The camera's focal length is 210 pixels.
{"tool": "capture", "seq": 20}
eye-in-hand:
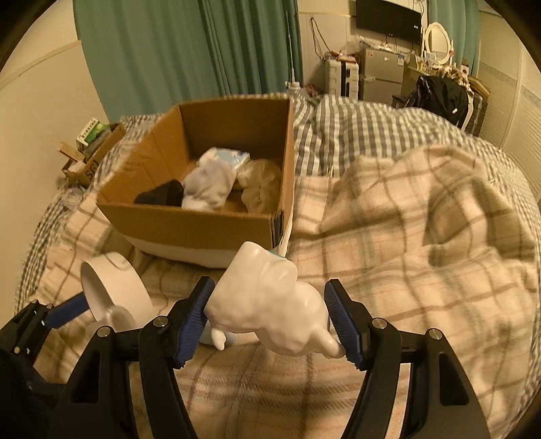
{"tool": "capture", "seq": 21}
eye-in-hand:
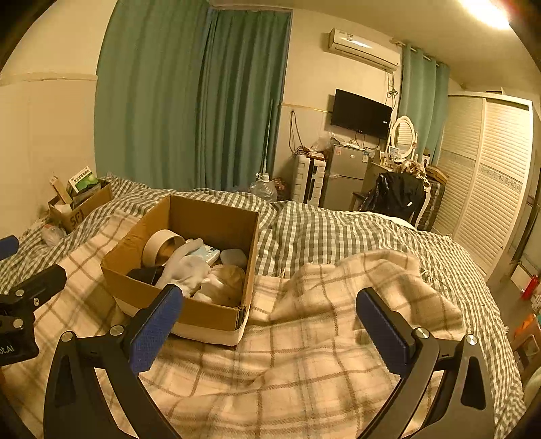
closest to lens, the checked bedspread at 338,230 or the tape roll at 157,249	tape roll
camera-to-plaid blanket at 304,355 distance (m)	0.216
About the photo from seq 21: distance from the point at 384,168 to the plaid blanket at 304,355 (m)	2.183
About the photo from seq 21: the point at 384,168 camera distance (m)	1.900
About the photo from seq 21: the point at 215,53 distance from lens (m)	1.693
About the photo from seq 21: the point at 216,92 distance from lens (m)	1.930
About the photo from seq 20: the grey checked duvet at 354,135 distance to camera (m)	0.303
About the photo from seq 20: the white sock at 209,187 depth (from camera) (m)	0.230
